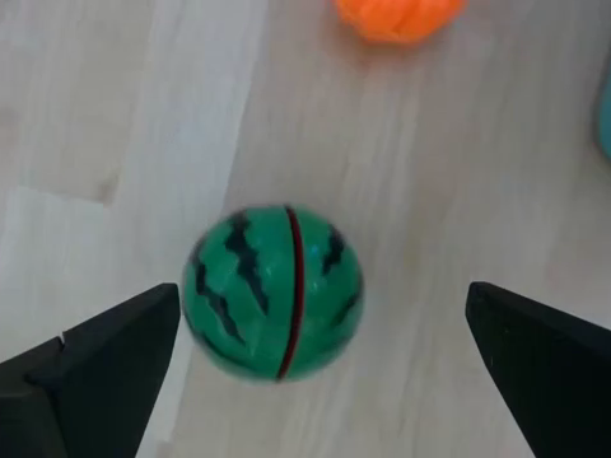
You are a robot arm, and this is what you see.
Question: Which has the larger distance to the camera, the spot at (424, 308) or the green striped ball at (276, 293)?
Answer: spot at (424, 308)

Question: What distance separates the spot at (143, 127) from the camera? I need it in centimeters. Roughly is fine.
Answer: 17

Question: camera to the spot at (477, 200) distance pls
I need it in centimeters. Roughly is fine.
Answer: 18

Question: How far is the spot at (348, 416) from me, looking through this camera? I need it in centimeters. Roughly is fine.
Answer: 18

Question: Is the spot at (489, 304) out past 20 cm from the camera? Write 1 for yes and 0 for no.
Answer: 0

